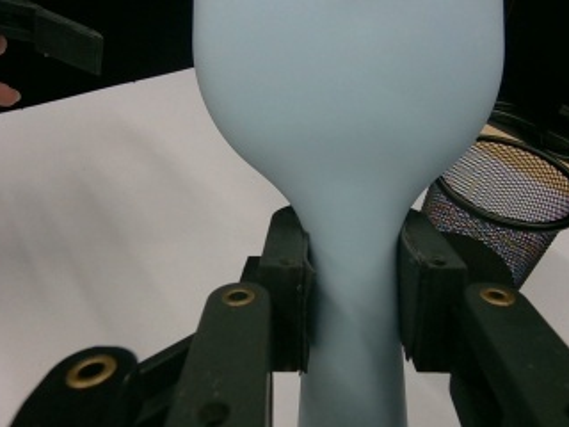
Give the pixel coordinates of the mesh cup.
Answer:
(507,209)

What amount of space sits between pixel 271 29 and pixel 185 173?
0.312m

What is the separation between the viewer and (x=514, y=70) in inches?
59.76

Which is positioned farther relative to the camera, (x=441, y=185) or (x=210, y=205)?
(x=210, y=205)

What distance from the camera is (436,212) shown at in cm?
22.7

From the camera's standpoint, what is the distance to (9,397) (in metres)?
0.226

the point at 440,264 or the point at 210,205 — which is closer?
the point at 440,264

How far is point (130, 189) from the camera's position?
35.6 cm

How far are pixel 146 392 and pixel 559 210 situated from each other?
0.241 meters

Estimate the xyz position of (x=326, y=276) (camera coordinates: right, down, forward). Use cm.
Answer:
(1.0, 1.4, 8.7)

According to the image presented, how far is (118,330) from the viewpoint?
10.06 inches

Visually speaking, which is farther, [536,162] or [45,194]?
[45,194]

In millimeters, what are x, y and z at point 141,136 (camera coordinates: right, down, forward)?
(-149, -81, 416)

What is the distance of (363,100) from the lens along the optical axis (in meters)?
0.075

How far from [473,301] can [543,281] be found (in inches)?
10.86

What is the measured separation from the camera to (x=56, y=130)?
419 millimetres

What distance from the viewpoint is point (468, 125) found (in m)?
0.081

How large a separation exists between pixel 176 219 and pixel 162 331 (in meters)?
0.103

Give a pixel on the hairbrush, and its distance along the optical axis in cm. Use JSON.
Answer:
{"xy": [347, 107], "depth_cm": 7.6}
